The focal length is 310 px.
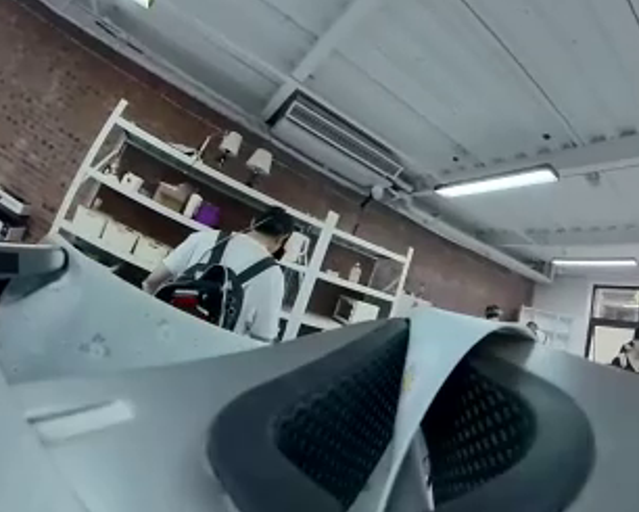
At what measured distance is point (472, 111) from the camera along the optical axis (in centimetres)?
194.8

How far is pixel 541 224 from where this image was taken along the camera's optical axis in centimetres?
345.7

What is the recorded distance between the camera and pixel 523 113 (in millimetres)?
1720

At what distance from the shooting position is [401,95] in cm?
211.9

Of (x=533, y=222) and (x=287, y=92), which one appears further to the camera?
(x=533, y=222)

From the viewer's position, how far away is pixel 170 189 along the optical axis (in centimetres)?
246.7

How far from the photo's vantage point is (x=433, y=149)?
2717 millimetres

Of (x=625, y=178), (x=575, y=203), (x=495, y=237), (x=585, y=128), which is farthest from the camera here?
(x=495, y=237)

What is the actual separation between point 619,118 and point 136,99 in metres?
4.042

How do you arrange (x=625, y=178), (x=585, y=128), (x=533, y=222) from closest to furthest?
1. (x=585, y=128)
2. (x=625, y=178)
3. (x=533, y=222)

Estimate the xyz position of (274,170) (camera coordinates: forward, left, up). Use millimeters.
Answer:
(3316, 494, 875)

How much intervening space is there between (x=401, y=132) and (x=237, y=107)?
169.0 centimetres

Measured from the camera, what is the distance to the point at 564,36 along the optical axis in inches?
39.30

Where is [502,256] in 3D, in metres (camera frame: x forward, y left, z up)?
(4.249, -2.691, -0.111)

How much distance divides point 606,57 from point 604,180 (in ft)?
4.958

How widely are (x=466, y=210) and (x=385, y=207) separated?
1158mm

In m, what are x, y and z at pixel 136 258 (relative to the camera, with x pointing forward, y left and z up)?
(2.401, 1.369, -0.065)

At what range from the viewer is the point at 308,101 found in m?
2.517

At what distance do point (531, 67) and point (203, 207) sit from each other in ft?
8.393

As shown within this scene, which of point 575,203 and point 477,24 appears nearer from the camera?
point 477,24

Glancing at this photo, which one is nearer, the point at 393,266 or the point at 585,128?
the point at 585,128

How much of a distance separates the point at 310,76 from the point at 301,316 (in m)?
2.038

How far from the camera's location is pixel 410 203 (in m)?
3.536
